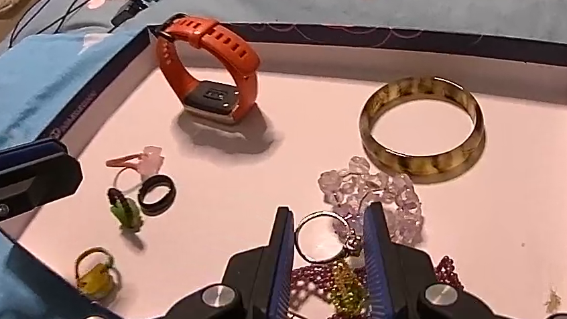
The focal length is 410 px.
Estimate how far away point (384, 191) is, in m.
0.168
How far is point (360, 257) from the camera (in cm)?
15.9
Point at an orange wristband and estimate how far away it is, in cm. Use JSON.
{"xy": [224, 103], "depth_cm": 23.2}
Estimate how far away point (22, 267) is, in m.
0.179
